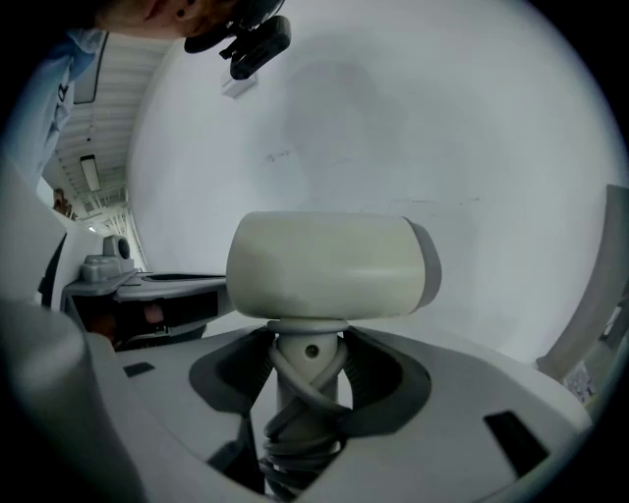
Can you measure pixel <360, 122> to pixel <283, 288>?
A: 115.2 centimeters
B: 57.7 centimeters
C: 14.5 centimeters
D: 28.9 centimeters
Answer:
D
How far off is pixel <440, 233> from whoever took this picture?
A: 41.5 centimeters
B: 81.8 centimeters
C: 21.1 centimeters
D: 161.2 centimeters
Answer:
C
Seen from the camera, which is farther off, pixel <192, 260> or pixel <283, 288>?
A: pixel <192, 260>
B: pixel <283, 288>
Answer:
A
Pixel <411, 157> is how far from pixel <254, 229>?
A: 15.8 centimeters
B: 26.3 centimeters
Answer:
B
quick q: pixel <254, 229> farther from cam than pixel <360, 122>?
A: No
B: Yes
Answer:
A
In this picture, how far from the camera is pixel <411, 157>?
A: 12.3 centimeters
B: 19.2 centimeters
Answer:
B
